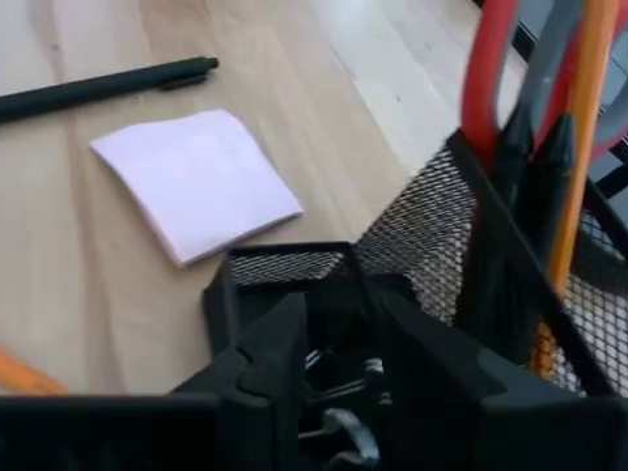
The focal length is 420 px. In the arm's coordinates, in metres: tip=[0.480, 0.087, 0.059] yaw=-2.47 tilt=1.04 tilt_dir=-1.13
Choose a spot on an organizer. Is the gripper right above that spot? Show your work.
Organizer: at (410, 247)
Where the gripper would land: (263, 386)
Offset right in the picture ≈ 0.032 m
Offset up in the picture ≈ 0.034 m
Picture right, in the arm's axes = (cos(yaw), sin(yaw)) = (cos(-2.47), sin(-2.47)) = (-0.783, -0.622)
Picture up, in the arm's axes = (-sin(yaw), cos(yaw)) = (0.622, -0.783)
Move = offset right · picture right + offset up · picture up = 0.032 · (-0.783, -0.622) + 0.034 · (0.622, -0.783) = (-0.004, -0.047) m
Goal = tip + move = (0.480, 0.087) + (-0.004, -0.047) = (0.476, 0.040) m
Length of the move = √((-0.004)² + (-0.047)²) = 0.047 m
Lined up (within 0.02 m)? 0.047 ≥ 0.02, so no
